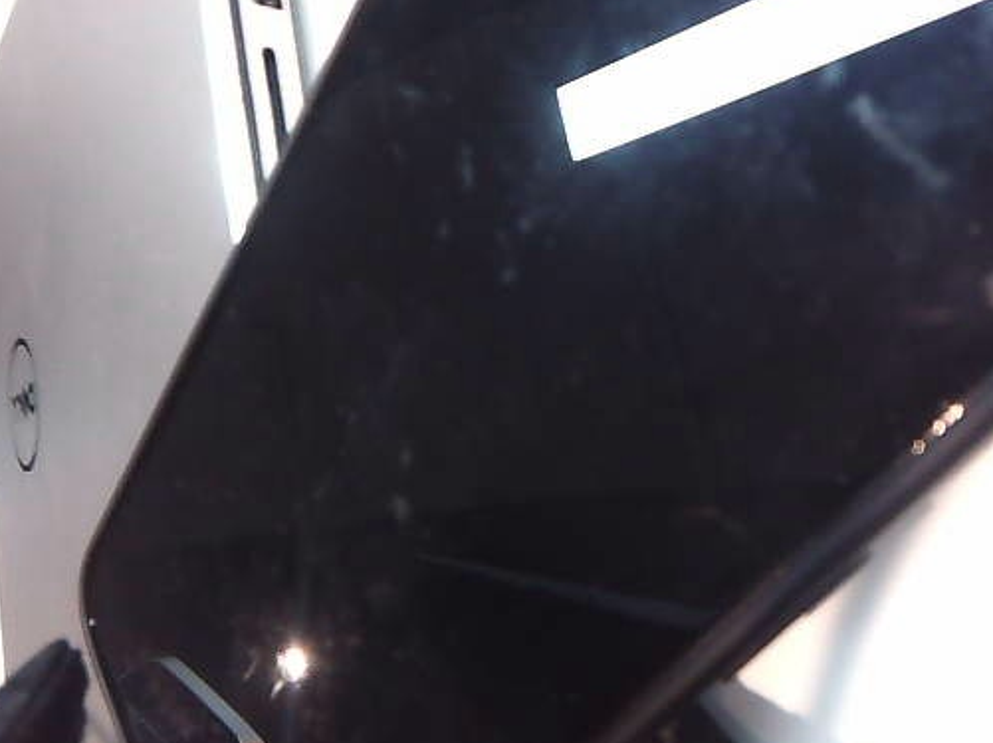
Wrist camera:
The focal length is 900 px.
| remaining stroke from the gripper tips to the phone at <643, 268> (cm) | 1.2 |
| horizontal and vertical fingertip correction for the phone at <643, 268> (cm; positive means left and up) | (-2.7, +4.3) |
